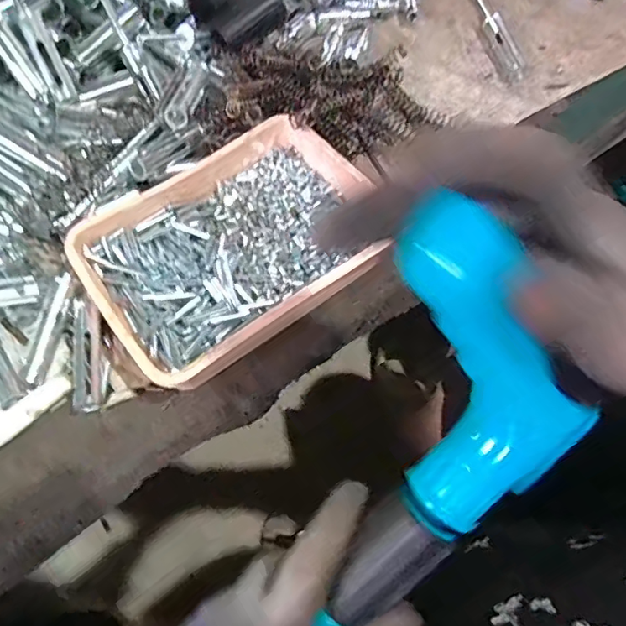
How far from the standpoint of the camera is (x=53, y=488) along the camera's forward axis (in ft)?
1.007

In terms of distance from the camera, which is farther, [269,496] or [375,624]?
[269,496]

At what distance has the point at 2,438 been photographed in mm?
312

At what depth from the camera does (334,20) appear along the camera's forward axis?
51.4 cm

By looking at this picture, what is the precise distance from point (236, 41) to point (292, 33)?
7.9 cm

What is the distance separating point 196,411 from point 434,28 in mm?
433

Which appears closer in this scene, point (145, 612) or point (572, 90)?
point (572, 90)

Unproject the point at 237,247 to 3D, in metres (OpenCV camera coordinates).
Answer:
(-0.056, -0.047, 0.375)

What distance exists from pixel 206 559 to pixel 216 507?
0.081 meters

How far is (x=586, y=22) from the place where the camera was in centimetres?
53.8

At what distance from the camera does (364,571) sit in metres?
0.233

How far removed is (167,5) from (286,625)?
49.1 centimetres

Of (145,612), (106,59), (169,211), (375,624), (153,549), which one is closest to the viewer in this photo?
(375,624)

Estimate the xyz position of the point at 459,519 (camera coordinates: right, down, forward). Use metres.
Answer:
(0.058, 0.083, 0.215)

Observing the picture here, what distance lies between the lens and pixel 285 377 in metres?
0.360

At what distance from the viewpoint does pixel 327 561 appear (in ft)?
0.749

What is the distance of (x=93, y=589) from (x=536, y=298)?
0.789m

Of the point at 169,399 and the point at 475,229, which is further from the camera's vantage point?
the point at 169,399

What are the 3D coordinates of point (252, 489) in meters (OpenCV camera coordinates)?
(-0.105, 0.301, 0.879)

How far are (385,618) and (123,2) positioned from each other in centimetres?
50.6

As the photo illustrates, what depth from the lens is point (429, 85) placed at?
49.1cm

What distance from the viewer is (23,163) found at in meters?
0.371

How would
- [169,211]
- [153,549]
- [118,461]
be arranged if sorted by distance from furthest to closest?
[153,549], [169,211], [118,461]
